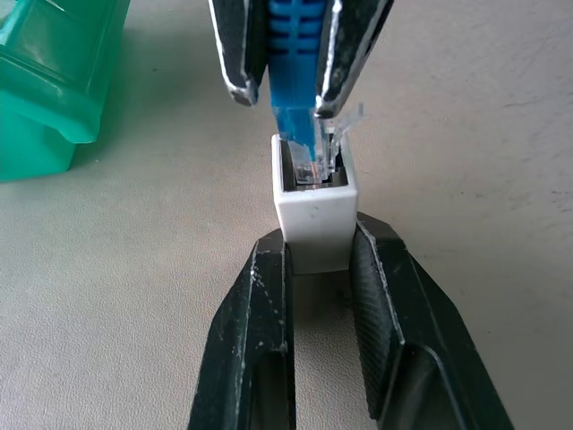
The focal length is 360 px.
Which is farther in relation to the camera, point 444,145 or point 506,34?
point 506,34

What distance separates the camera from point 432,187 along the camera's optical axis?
0.358ft

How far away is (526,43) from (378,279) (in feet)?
0.446

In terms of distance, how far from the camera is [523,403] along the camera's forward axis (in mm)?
77

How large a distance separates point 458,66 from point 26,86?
5.86 inches

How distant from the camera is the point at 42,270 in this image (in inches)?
4.26

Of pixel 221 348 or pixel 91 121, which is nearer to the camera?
pixel 221 348

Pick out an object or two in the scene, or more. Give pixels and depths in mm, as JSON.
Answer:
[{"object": "white coupler", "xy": [313, 210], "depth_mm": 77}]

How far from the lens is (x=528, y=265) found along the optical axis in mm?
94

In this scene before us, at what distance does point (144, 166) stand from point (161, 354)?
2.63 inches

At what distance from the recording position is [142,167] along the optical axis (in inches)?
4.96

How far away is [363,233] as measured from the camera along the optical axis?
0.267ft

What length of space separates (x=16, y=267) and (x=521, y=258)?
0.491 feet

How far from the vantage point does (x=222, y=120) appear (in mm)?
134

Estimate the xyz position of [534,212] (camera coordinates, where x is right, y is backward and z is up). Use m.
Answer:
(0.072, -0.102, 0.001)

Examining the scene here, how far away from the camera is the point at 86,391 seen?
88 mm

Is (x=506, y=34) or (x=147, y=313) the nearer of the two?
(x=147, y=313)

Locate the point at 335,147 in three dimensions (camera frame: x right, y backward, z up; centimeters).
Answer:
(1.0, -7.3, 1.4)
